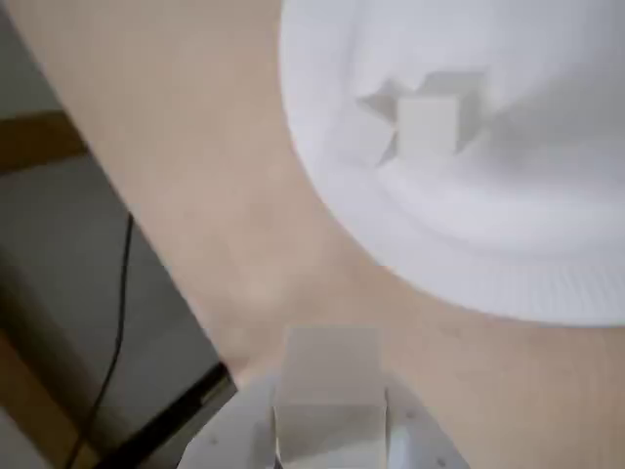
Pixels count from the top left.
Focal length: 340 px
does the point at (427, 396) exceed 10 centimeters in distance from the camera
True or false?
true
